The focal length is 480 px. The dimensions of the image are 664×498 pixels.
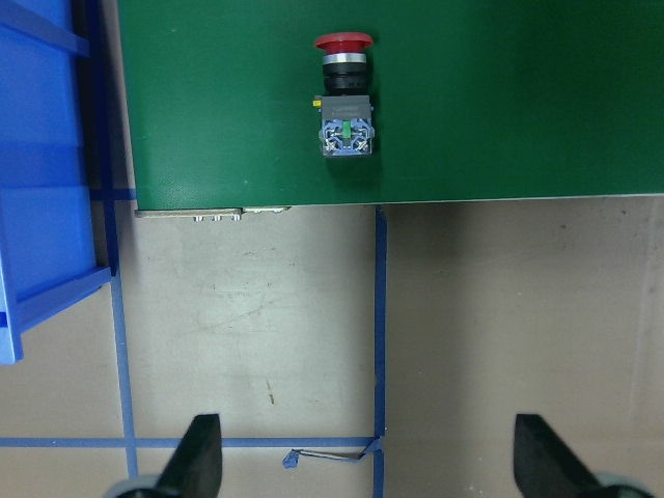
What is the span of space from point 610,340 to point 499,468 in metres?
0.16

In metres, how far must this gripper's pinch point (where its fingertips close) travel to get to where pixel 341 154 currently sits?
0.21

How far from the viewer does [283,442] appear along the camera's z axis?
462 mm

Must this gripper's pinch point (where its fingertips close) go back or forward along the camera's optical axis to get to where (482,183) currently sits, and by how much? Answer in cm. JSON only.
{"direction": "forward", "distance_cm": 18.7}

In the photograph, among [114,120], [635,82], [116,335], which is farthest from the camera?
[116,335]

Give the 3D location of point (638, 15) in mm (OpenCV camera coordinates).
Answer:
(209, -163, 329)

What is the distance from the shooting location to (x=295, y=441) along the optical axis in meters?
0.46

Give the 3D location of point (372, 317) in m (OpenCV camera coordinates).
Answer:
(0.035, 0.061, 0.441)

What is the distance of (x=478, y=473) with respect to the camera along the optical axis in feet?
1.54

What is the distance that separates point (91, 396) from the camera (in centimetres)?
45.7

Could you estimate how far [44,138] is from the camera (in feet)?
1.16

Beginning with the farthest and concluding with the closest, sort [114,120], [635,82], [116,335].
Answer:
[116,335], [114,120], [635,82]

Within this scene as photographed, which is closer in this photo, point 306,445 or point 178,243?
point 178,243

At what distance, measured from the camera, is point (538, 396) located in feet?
1.49

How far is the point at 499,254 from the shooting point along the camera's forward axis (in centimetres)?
43.0

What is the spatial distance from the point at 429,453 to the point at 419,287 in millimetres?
166

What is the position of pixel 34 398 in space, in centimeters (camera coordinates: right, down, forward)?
(-28.7, 14.1, 45.8)

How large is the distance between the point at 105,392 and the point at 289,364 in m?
0.18

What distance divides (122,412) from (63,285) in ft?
0.53

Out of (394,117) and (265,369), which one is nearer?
(394,117)

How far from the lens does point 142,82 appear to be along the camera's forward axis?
339 millimetres

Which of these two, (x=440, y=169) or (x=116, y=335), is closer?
(x=440, y=169)

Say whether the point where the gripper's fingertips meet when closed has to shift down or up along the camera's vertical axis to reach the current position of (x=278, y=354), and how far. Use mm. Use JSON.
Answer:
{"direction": "down", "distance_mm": 39}

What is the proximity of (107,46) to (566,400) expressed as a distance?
0.52 m

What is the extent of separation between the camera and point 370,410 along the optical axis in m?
0.46

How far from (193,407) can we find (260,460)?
0.273ft

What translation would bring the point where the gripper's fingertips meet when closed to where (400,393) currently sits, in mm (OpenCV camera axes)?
(50, 77, 294)
